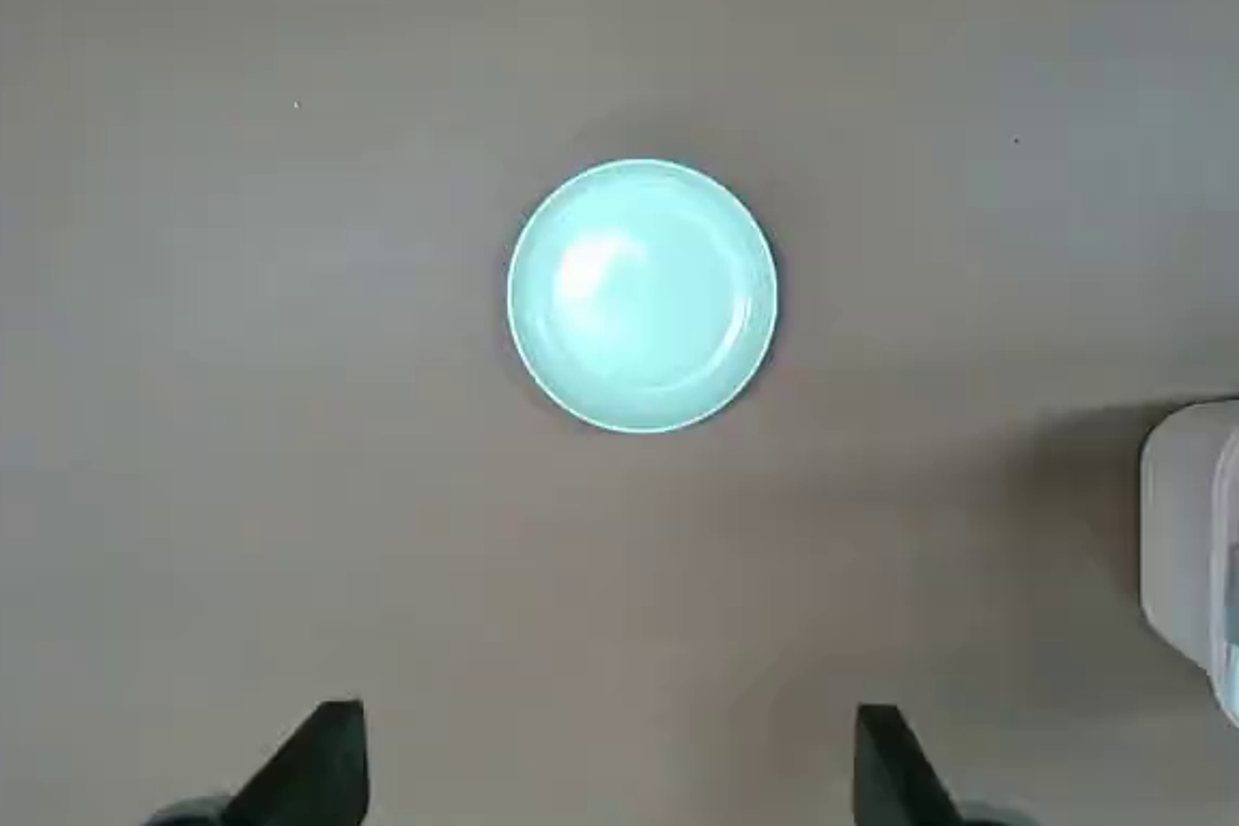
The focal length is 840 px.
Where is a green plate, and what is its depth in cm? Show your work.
Pixel: (642, 293)
Endpoints: (643, 160), (643, 433)
Apparent span = 433 - 160 = 273 px
Actual span ~ 20.0 cm
Distance from the camera = focal length * actual span / apparent span = 840 * 20.0 / 273 = 61.5 cm
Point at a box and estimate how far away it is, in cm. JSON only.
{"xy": [1194, 566], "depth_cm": 56.7}
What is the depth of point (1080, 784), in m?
0.708
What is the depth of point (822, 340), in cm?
64.7
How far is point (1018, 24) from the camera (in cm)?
60.8
